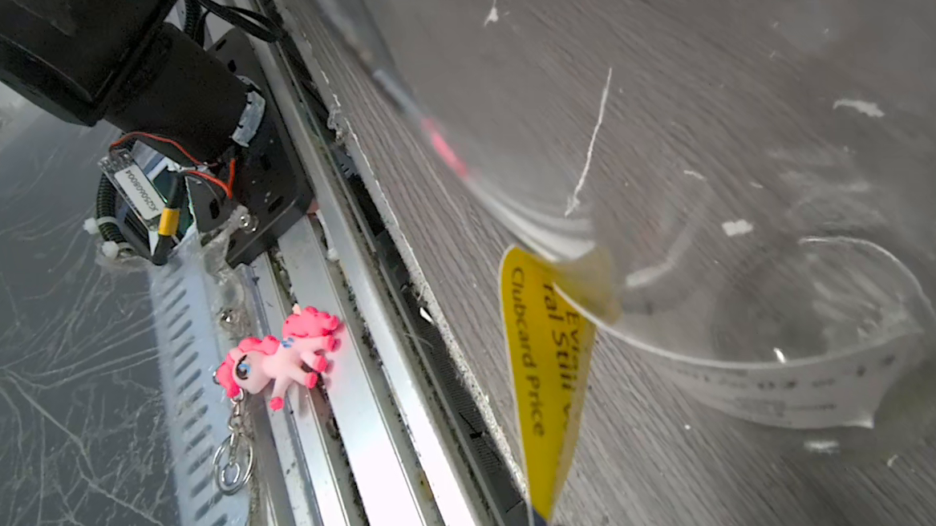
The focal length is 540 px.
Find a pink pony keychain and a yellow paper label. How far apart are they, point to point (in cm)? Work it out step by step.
Pink pony keychain: at (283, 358), depth: about 24.1 cm
Yellow paper label: at (551, 335), depth: about 10.7 cm
Difference across the image: about 12.2 cm
Depth difference = 24.1 - 10.7 = 13.4 cm
Distance = sqrt(difference across the image^2 + depth difference^2) = sqrt(12.2^2 + 13.4^2) = 18.1 cm
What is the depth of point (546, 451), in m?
0.093
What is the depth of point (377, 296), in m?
0.249
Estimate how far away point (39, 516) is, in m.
0.282
